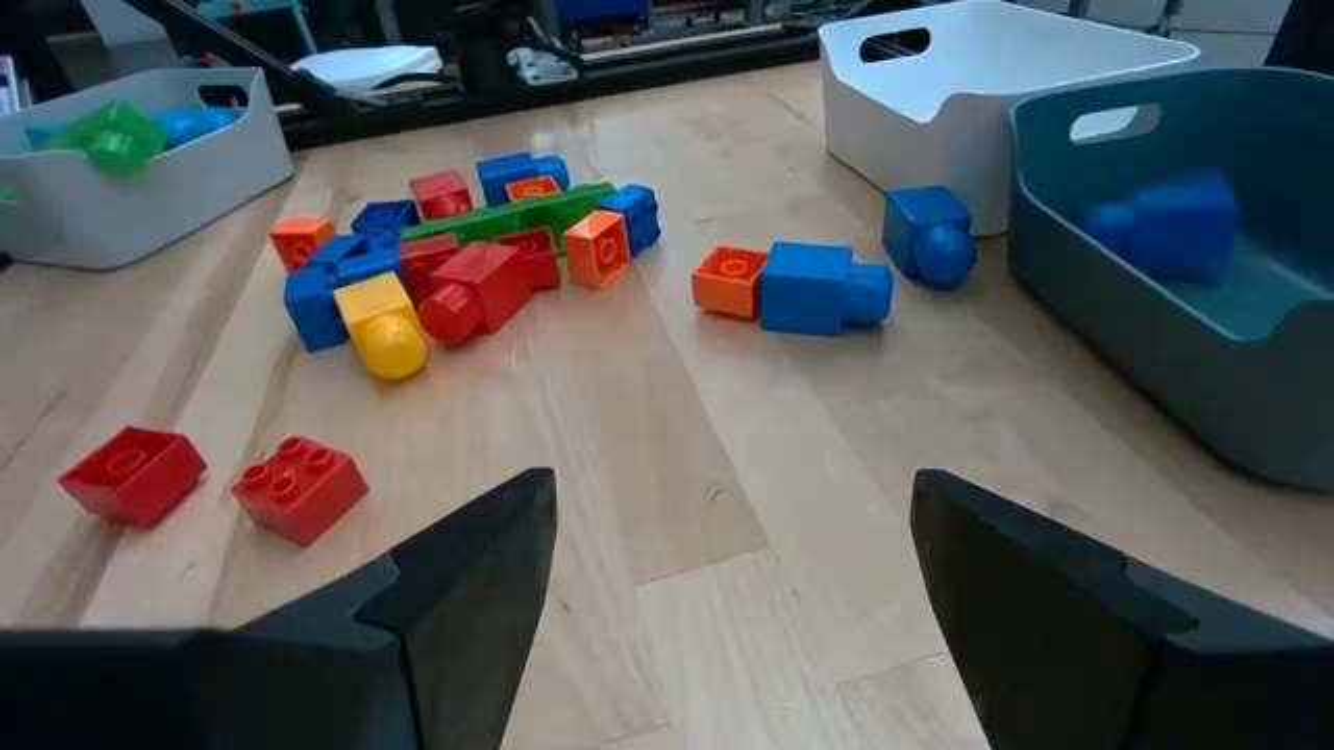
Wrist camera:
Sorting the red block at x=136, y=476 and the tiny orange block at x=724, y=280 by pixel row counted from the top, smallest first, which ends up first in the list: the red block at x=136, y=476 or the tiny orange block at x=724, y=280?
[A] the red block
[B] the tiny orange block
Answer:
B
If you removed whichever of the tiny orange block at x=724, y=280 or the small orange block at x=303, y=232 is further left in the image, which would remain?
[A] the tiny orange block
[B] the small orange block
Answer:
A
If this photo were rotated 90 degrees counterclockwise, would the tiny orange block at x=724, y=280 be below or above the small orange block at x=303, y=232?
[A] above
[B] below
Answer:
A
